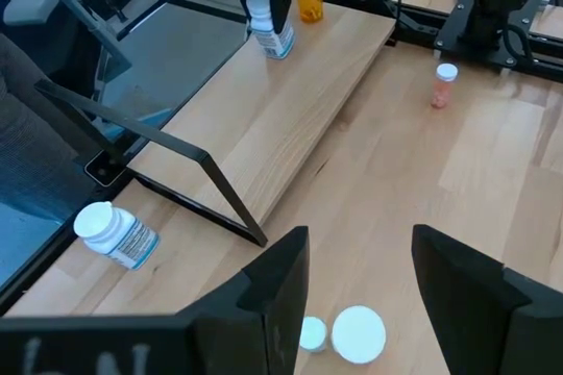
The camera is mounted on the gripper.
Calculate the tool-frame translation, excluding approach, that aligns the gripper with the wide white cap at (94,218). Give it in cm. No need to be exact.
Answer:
Shift 25 cm left and 10 cm down.
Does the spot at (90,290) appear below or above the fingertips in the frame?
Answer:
In the frame, the spot at (90,290) is below the fingertips.
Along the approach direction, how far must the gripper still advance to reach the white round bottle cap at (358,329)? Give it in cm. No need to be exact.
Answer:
Approximately 13 cm.
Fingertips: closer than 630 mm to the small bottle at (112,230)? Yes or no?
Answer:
Yes
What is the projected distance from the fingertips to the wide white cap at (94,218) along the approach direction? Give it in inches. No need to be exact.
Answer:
Close to 8 in.
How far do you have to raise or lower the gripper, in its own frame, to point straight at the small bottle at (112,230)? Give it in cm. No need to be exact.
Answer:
Shift 11 cm down.
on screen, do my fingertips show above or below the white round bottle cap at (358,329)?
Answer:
In the picture, the fingertips are above the white round bottle cap at (358,329).
